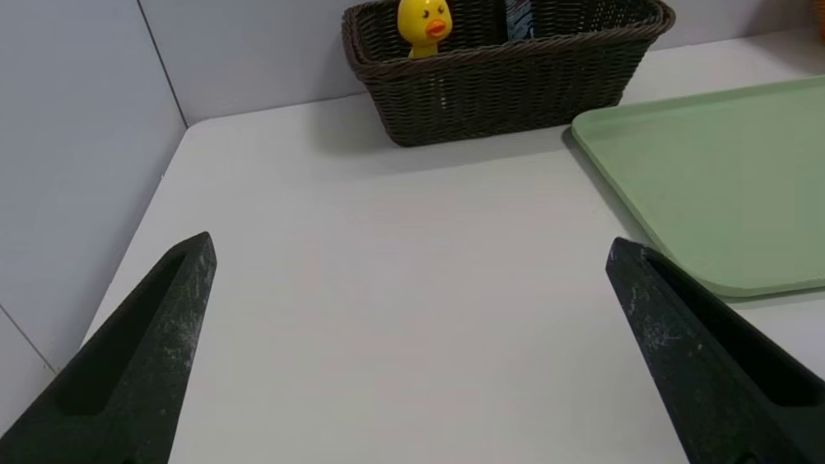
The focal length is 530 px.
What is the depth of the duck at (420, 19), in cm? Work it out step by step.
Actual size ≈ 5.2 cm
Edge pixels: (398, 28), (448, 8)
Size in pixels = sqrt((448 - 398)^2 + (28 - 8)^2) = 54 px
Depth = focal length * actual size / size in pixels = 530 * 5.2 / 54 = 51.0 cm
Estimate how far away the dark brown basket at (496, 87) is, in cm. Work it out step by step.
Actual size ≈ 26.4 cm
Edge pixels: (358, 79), (664, 31)
Size in pixels = sqrt((664 - 358)^2 + (79 - 31)^2) = 310 px
Depth = focal length * actual size / size in pixels = 530 * 26.4 / 310 = 45.1 cm
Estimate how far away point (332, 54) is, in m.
0.645
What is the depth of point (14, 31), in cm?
39.1
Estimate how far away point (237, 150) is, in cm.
60.4
